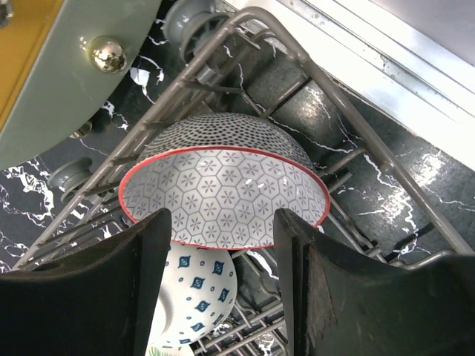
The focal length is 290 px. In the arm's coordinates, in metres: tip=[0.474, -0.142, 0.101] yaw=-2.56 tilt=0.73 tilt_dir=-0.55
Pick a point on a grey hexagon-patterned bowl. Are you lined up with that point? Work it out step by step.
Grey hexagon-patterned bowl: at (223, 170)
Spot straight below the gripper: (257, 183)
Error right in the image ~ -0.023 m
Error up in the image ~ 0.010 m
Image right, in the arm's axes = (cos(yaw), sin(yaw)) = (cos(-2.56), sin(-2.56)) = (-0.836, -0.549)
Image up, in the arm's axes = (-sin(yaw), cos(yaw)) = (0.549, -0.836)
Move = error right * image right + error up * image up = -0.023 * (-0.836, -0.549) + 0.010 * (0.549, -0.836) = (0.025, 0.004) m
Target = tip + move = (0.474, -0.142) + (0.025, 0.004) = (0.499, -0.138) m
Distance to move = sqrt(0.025**2 + 0.004**2) = 0.025 m
Lined up (within 0.02 m)? 0.025 >= 0.02, so no
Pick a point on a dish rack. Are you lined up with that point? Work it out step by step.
Dish rack: at (198, 81)
Spot straight below the gripper: (257, 183)
Error right in the image ~ -0.011 m
Error up in the image ~ 0.066 m
Image right, in the arm's axes = (cos(yaw), sin(yaw)) = (cos(-2.56), sin(-2.56)) = (-0.836, -0.549)
Image up, in the arm's axes = (-sin(yaw), cos(yaw)) = (0.549, -0.836)
Move = error right * image right + error up * image up = -0.011 * (-0.836, -0.549) + 0.066 * (0.549, -0.836) = (0.045, -0.049) m
Target = tip + move = (0.474, -0.142) + (0.045, -0.049) = (0.519, -0.191) m
Distance to move = sqrt(0.045**2 + (-0.049)**2) = 0.067 m
Lined up (within 0.02 m)? 0.067 >= 0.02, so no
